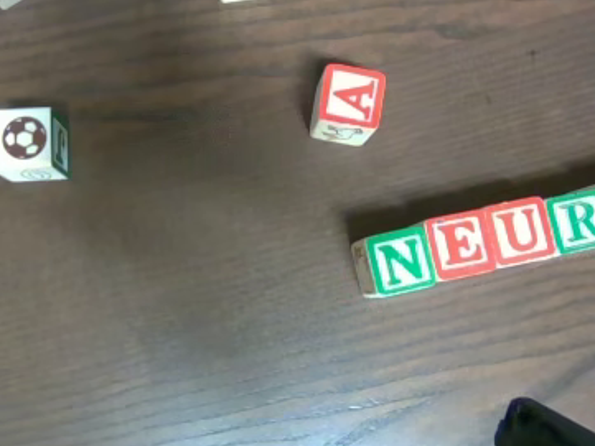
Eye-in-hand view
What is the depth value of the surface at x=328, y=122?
about 0.265 m
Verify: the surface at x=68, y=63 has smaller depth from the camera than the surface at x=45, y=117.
no
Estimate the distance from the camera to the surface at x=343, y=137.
about 0.284 m
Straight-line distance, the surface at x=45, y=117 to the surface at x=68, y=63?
about 0.053 m
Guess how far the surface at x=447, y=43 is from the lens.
about 0.312 m
